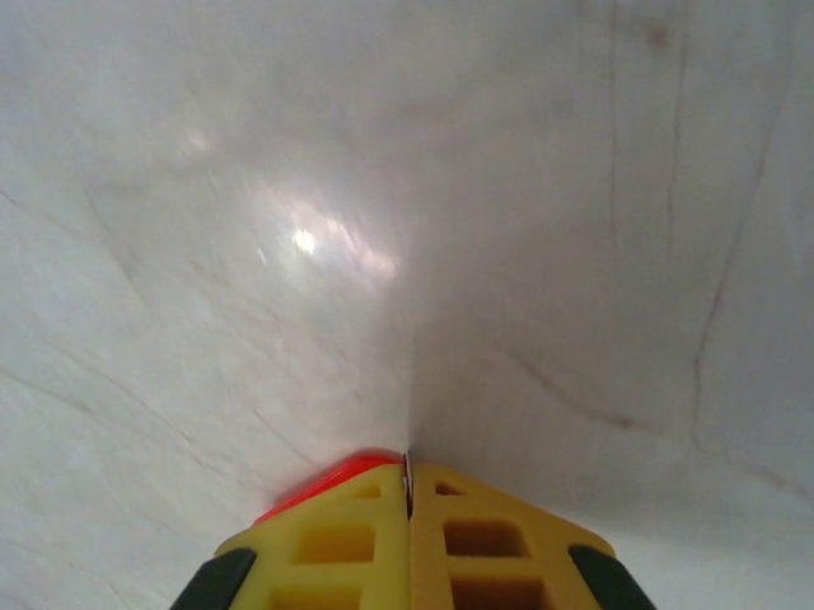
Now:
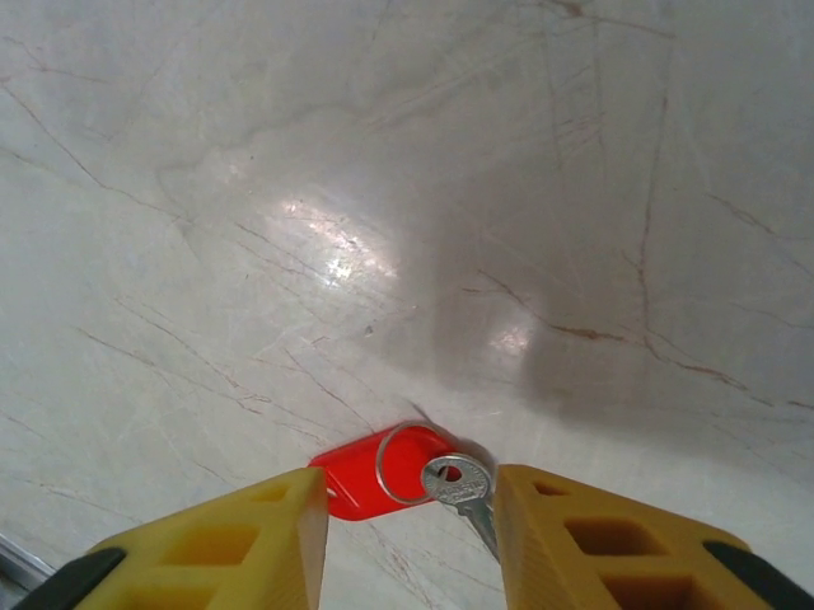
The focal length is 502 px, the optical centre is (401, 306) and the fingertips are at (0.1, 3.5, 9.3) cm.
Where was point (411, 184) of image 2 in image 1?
[418, 237]
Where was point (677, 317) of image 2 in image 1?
[734, 411]
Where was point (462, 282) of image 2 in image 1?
[475, 354]
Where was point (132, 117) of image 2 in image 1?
[56, 126]
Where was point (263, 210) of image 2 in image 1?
[230, 253]
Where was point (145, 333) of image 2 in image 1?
[80, 377]
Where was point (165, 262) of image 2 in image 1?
[103, 301]
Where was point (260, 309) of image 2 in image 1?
[221, 361]
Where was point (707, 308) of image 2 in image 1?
[770, 404]
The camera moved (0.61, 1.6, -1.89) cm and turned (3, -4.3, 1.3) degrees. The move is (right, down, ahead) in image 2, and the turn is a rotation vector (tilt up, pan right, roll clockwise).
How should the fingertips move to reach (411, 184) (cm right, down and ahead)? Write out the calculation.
In image 1: (418, 237)
Lens distortion: small
With the camera's turn undone = (418, 237) rotated by (-3, 4.3, -1.3) degrees = (454, 263)
Parallax in y = 263 - 184 = 79 px
Pixels from centre = 263 - 306 = -43 px
Depth = (focal length * move down - pixels from centre * move ahead) / parallax = (502 * 1.6 - (-43) * (-1.89)) / 79 = (803.2 - 81.27) / 79 = 721.93 / 79 = 9.1 cm
Right of the camera = (x - centre x) * depth / focal length = (411 - 401) * 9.1 / 502 = 0.2 cm
Down from the camera = (y - centre y) * depth / focal length = (184 - 306) * 9.1 / 502 = -2.2 cm
From the fingertips = (right, down, depth) - fingertips = (0.2, -2.2, 9.1) - (0.1, 3.5, 9.3) = (0.1, -5.7, -0.2) cm
Is that point where the fingertips would close? no
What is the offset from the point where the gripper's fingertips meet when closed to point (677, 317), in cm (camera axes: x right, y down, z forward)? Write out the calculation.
In image 1: (734, 411)
Lens distortion: small
With the camera's turn undone = (734, 411) rotated by (-3, 4.3, -1.3) degrees = (799, 437)
Parallax in x = 799 - 677 = 122 px
Pixels from centre = 799 - 401 = 398 px
Depth = (focal length * move right - pixels from centre * move ahead) / parallax = (502 * 0.61 - 398 * (-1.89)) / 122 = (306.22 - (-752.22)) / 122 = 1058.44 / 122 = 8.7 cm
Right of the camera = (x - centre x) * depth / focal length = (677 - 401) * 8.7 / 502 = 4.8 cm
Down from the camera = (y - centre y) * depth / focal length = (317 - 306) * 8.7 / 502 = 0.2 cm
From the fingertips = (right, down, depth) - fingertips = (4.8, 0.2, 8.7) - (0.1, 3.5, 9.3) = (4.7, -3.3, -0.6) cm
Is that point where the fingertips would close? no
